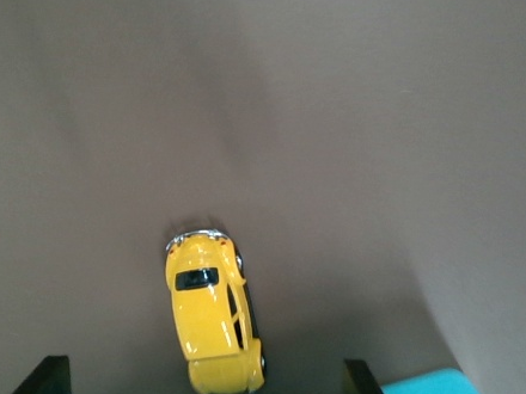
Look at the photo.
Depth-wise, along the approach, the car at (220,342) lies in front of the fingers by 9.9 cm.
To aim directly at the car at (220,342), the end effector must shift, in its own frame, down.
